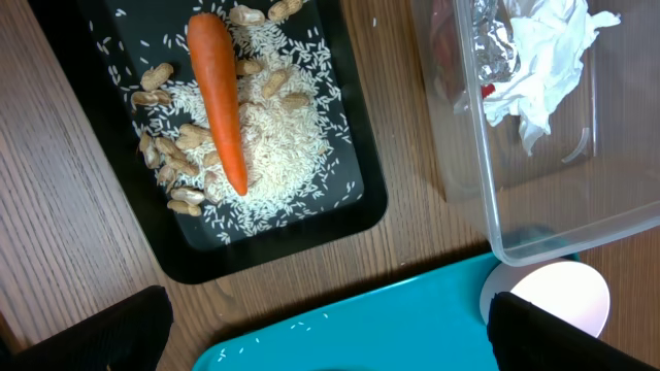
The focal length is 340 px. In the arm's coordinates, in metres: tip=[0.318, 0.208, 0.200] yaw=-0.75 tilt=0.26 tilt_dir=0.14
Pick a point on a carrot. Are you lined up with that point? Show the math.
Carrot: pixel (209, 39)
Where the gripper would land: (291, 167)
Offset right in the picture ≈ -0.056 m
Offset up in the picture ≈ 0.095 m
Picture right, in the arm's axes = (cos(yaw), sin(yaw)) = (cos(-0.75), sin(-0.75)) = (0.732, -0.682)
Picture up, in the arm's axes = (-sin(yaw), cos(yaw)) = (0.682, 0.732)
Move = offset right × picture right + offset up × picture up = -0.056 × (0.732, -0.682) + 0.095 × (0.682, 0.732) = (0.024, 0.108) m
Goal = tip + move = (0.318, 0.208) + (0.024, 0.108) = (0.342, 0.316) m
Length of the move = √(0.024² + 0.108²) = 0.111 m
Lined up (within 0.02 m)? 0.111 ≥ 0.02, so no
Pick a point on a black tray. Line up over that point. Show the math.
Black tray: pixel (196, 259)
Where the gripper would land: (291, 167)
Offset right in the picture ≈ -0.084 m
Offset up in the picture ≈ -0.080 m
Picture right, in the arm's axes = (cos(yaw), sin(yaw)) = (cos(-0.75), sin(-0.75)) = (0.732, -0.682)
Picture up, in the arm's axes = (-sin(yaw), cos(yaw)) = (0.682, 0.732)
Move = offset right × picture right + offset up × picture up = -0.084 × (0.732, -0.682) + (-0.080) × (0.682, 0.732) = (-0.116, -0.001) m
Goal = tip + move = (0.318, 0.208) + (-0.116, -0.001) = (0.202, 0.207) m
Length of the move = √((-0.116)² + (-0.001)²) = 0.116 m
Lined up before the move (within 0.02 m)? 0.116 ≥ 0.02, so no
